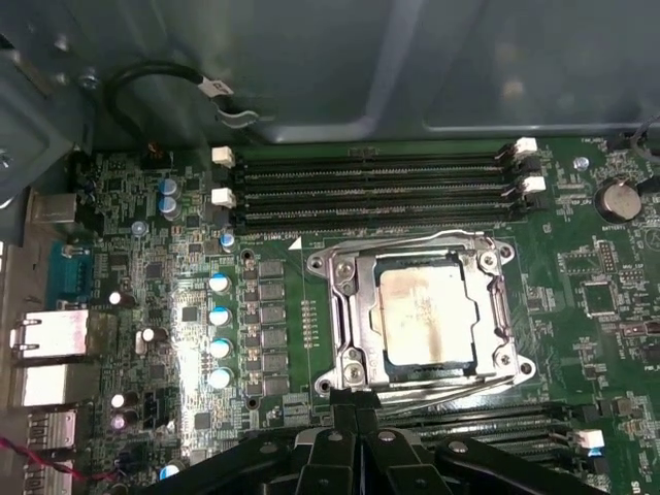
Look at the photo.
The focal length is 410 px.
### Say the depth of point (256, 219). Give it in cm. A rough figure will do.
20cm.

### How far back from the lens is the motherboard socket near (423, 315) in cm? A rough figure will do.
19cm.

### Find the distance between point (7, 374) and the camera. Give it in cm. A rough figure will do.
15cm.

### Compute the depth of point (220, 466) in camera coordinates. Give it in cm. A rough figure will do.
10cm.

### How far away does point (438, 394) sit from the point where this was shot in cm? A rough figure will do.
18cm.

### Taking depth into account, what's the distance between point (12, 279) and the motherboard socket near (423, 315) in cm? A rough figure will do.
17cm.

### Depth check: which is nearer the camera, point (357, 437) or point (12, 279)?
Point (357, 437).

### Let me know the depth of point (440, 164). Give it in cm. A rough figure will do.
21cm.

